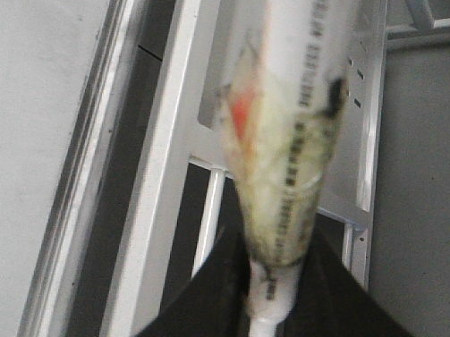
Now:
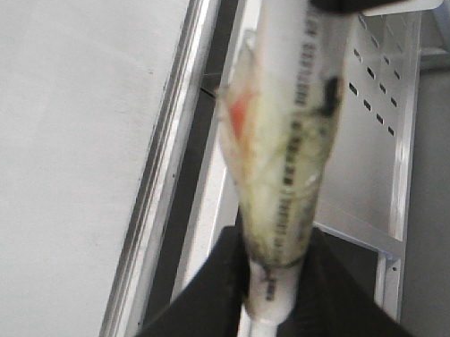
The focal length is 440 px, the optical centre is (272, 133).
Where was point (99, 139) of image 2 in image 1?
[20, 86]
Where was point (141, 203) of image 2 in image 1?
[73, 158]
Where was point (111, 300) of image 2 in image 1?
[39, 259]
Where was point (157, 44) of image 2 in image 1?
out of view
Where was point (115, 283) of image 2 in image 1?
[44, 242]
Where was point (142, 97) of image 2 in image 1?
[71, 46]
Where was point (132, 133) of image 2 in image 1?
[60, 83]
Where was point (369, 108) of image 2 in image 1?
hidden
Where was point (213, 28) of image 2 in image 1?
out of view
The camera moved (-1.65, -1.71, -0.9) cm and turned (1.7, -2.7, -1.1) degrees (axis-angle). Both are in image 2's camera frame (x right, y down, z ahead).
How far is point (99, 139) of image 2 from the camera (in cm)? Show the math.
Match in image 1: (20, 86)
Lens distortion: small
With the camera's turn undone = (20, 86) rotated by (-1.7, 2.7, 1.1) degrees = (48, 96)
Disparity in x = 48 - 99 = -51 px
Pixels from centre = 48 - 272 = -224 px
Depth = (focal length * move right - pixels from centre * move ahead) / disparity = (440 * (-1.65) - (-224) * (-0.9)) / (-51) = (-726 - 201.6) / (-51) = -927.6 / (-51) = 18.2 cm
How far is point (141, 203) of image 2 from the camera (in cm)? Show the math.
Match in image 1: (73, 158)
Lens distortion: small
With the camera's turn undone = (73, 158) rotated by (-1.7, 2.7, 1.1) degrees = (97, 167)
Disparity in x = 97 - 141 = -44 px
Pixels from centre = 97 - 272 = -175 px
Depth = (focal length * move right - pixels from centre * move ahead) / disparity = (440 * (-1.65) - (-175) * (-0.9)) / (-44) = (-726 - 157.5) / (-44) = -883.5 / (-44) = 20.1 cm
